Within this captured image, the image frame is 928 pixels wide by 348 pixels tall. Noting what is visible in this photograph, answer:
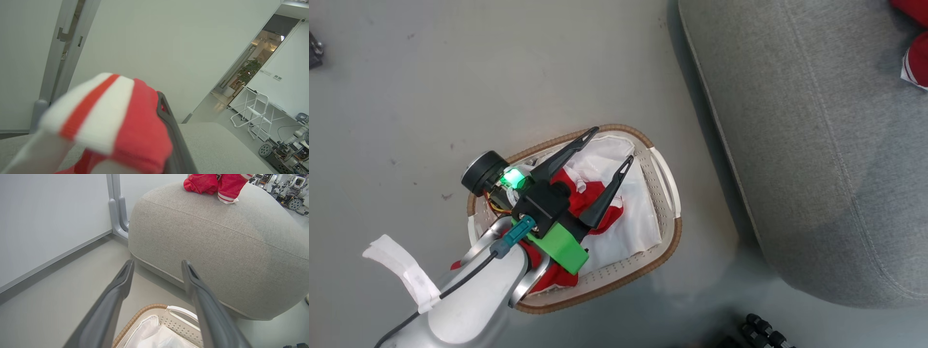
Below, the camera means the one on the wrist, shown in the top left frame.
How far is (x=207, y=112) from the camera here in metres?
2.229

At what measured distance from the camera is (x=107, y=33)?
45.3 cm

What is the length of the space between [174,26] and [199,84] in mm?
442

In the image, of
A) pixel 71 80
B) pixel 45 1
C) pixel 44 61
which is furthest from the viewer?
pixel 71 80

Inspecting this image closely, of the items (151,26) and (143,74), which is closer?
(151,26)

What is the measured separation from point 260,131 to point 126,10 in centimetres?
288.5

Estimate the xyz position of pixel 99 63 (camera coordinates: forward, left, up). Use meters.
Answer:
(0.491, 0.209, 0.090)

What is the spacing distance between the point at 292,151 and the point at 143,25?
2.028 meters

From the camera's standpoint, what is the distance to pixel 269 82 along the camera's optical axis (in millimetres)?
2570

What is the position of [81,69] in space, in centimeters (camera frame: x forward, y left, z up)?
(46.5, 26.8, 6.6)

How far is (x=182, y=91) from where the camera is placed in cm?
81.6

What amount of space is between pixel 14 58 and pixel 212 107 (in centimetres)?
275.4

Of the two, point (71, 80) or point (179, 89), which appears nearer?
point (71, 80)

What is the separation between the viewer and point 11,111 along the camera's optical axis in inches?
16.17

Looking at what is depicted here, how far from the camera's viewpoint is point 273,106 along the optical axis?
231.8 cm

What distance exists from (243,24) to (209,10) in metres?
0.293

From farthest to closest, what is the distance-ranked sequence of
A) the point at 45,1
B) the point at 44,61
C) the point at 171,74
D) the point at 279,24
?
the point at 279,24 → the point at 171,74 → the point at 44,61 → the point at 45,1

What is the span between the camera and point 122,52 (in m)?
0.511

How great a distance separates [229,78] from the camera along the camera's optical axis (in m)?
3.874

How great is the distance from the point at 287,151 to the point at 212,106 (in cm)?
135.9

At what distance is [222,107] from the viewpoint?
2825 mm

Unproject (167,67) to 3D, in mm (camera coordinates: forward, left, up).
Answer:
(658, -67, 97)
